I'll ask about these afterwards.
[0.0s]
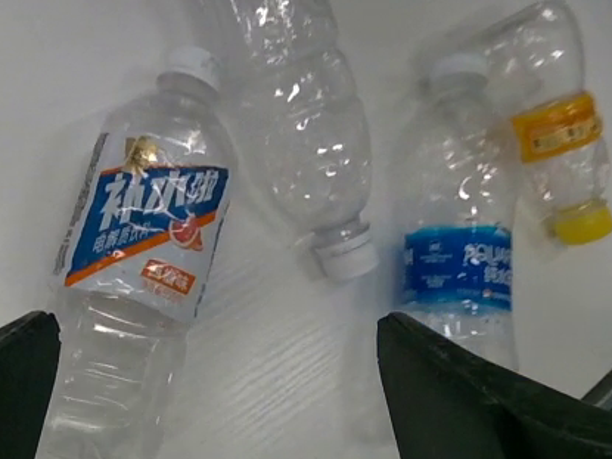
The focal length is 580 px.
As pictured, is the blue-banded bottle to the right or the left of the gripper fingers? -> right
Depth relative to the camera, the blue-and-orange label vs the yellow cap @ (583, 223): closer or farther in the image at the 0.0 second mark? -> closer
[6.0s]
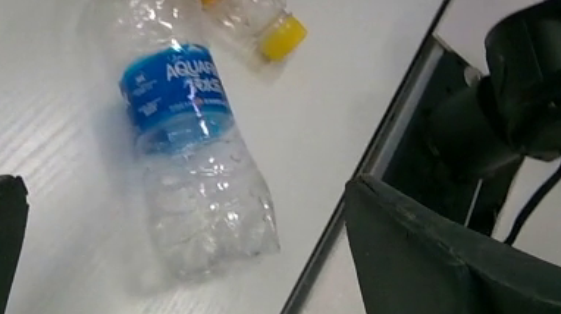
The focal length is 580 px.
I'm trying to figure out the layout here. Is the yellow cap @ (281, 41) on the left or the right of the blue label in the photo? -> right
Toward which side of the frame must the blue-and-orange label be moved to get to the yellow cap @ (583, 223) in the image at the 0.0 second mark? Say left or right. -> right
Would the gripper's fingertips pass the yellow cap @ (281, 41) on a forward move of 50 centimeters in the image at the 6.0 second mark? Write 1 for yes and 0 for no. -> 1
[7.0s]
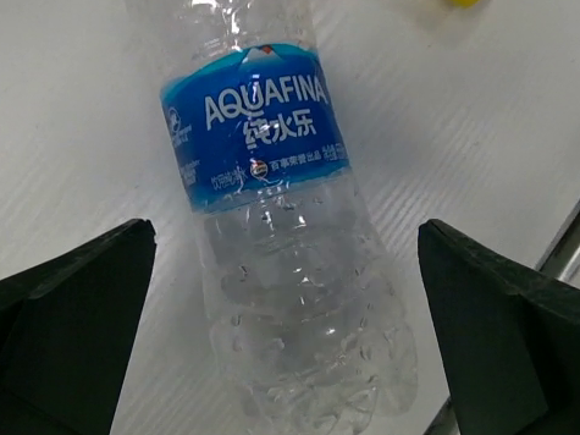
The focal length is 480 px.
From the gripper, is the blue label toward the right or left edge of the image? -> left
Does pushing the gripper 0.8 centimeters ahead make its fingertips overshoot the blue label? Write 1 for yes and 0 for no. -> 0
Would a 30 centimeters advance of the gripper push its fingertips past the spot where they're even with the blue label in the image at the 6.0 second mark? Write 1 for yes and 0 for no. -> 1
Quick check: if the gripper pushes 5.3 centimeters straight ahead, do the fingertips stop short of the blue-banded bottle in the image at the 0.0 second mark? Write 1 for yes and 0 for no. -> 1
